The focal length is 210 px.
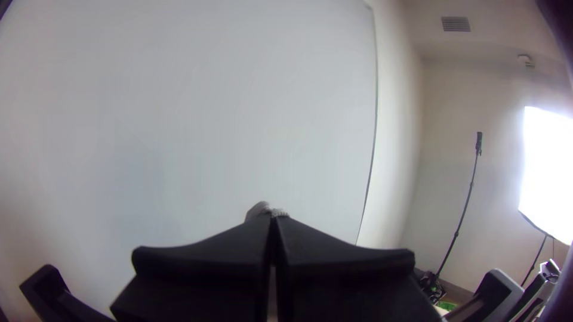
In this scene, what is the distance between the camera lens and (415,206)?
153.0 cm

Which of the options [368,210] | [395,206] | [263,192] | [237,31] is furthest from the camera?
[395,206]

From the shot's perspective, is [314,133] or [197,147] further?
[314,133]

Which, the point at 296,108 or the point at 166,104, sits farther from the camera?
the point at 296,108

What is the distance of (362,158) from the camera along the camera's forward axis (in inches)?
35.57

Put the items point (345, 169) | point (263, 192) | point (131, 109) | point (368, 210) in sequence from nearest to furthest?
point (131, 109)
point (263, 192)
point (345, 169)
point (368, 210)

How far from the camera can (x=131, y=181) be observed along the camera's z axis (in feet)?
1.331

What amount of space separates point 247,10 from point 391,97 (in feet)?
3.046

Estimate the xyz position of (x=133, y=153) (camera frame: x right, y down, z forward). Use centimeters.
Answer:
(-32.1, -2.6, 40.1)

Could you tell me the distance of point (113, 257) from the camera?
0.385m

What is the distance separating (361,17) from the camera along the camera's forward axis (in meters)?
0.767

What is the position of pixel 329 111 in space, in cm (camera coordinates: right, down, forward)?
(21.2, -19.7, 72.7)

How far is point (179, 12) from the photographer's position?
0.382 m

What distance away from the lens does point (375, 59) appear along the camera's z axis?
2.849ft

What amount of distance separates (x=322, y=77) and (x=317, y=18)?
246 mm

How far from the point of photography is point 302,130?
66.9 cm

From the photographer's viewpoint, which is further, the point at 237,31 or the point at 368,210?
the point at 368,210

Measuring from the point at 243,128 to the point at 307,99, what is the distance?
9.86 inches

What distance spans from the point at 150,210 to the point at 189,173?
0.467ft

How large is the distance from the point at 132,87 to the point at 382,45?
1.185 metres

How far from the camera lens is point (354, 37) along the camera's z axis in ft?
2.477

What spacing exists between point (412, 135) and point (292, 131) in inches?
46.98

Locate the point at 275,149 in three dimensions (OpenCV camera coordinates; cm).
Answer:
(1.0, -4.5, 62.1)
